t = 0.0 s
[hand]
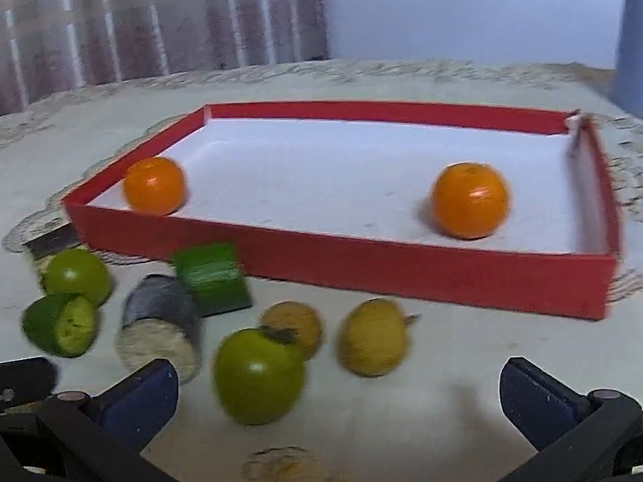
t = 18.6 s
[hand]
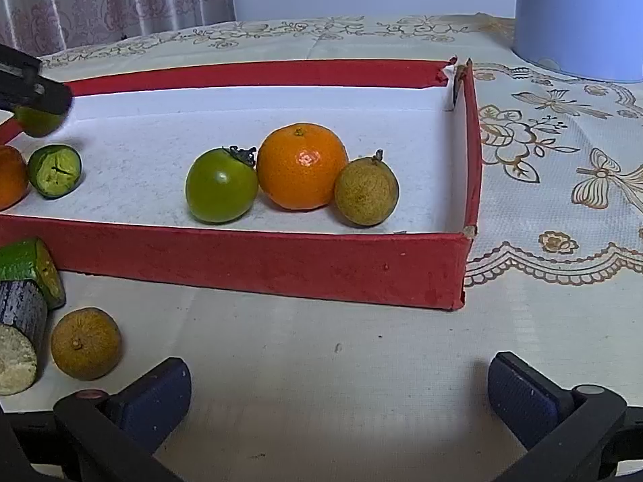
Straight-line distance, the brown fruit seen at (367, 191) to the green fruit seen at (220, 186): 6.3 centimeters.
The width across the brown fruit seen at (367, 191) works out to 2.9 centimeters.
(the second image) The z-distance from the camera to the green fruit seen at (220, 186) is 21.2 centimeters.
